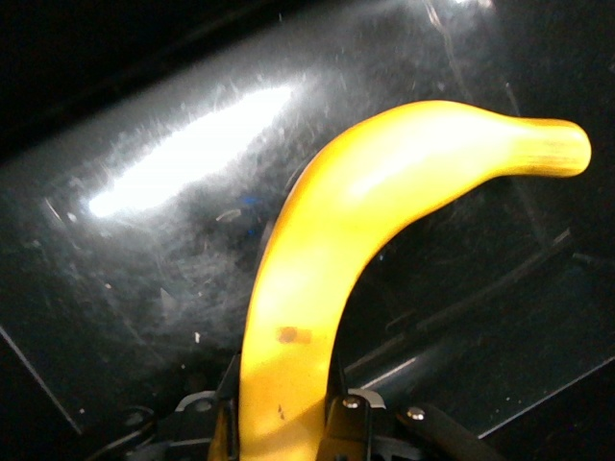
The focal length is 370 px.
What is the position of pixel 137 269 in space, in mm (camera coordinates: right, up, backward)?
(-70, -14, -150)

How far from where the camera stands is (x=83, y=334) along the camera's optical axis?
0.496 feet

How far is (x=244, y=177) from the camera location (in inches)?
5.91

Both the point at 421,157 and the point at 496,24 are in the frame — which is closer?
the point at 421,157

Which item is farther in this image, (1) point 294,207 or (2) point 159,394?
(2) point 159,394

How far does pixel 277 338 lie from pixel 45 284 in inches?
3.95

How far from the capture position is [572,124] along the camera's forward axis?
0.129 metres

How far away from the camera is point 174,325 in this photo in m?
0.155

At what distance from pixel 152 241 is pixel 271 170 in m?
0.056

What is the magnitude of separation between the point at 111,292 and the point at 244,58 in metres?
0.108

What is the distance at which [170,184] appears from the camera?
147 millimetres

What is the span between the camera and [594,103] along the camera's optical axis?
0.166 m

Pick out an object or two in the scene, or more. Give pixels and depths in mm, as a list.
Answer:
- bin floor (145, 241): 149 mm
- banana (336, 250): 111 mm

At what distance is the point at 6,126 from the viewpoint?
0.439 ft

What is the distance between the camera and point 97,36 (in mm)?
116

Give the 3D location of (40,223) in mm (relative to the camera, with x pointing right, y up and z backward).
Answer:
(-105, 4, -143)

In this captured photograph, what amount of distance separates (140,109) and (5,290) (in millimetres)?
89
